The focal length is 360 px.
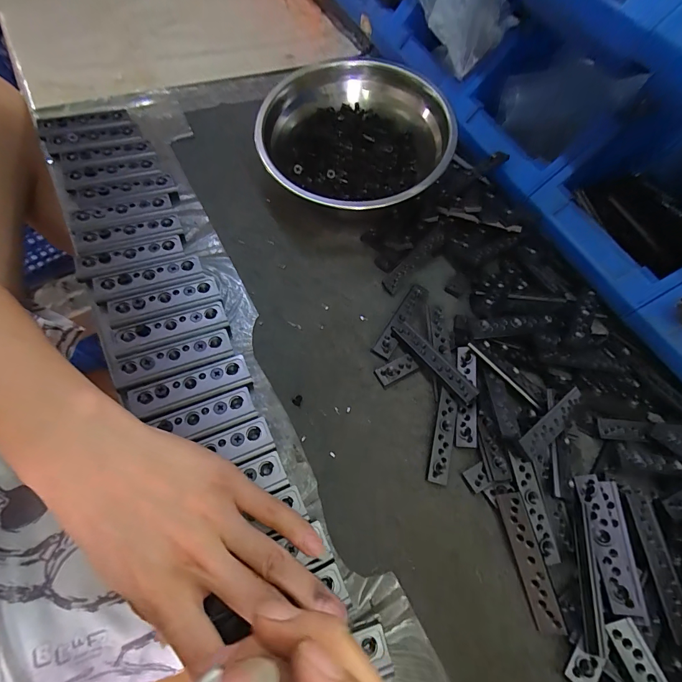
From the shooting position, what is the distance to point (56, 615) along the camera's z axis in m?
0.33

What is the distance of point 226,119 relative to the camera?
17.15 inches

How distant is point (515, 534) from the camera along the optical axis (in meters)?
0.26

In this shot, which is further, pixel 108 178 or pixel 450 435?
pixel 108 178

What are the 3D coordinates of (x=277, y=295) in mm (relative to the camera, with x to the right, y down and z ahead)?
(-60, -43, 338)

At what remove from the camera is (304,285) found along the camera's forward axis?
346 mm

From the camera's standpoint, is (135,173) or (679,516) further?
(135,173)

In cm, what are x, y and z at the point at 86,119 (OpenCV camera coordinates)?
(-27.6, -24.1, 38.8)

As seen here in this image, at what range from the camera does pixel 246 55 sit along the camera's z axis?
0.50m

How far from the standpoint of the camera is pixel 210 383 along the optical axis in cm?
28.5

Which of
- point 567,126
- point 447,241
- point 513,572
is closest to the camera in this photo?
point 513,572

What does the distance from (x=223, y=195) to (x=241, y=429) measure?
25.4 cm

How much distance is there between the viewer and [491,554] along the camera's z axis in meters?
0.26

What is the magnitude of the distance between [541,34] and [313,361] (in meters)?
0.39

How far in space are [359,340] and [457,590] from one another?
20.1cm

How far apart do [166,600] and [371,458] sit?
15.5cm

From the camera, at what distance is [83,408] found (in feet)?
0.69

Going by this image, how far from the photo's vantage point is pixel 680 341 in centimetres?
31.3

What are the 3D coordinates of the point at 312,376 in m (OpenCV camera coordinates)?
(-0.024, 0.030, 0.305)

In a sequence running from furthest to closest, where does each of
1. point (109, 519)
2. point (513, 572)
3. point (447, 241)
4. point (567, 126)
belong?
point (567, 126)
point (447, 241)
point (513, 572)
point (109, 519)

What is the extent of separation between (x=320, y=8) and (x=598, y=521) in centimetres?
72.4

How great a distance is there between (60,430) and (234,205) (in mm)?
264

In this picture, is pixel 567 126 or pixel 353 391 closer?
pixel 353 391
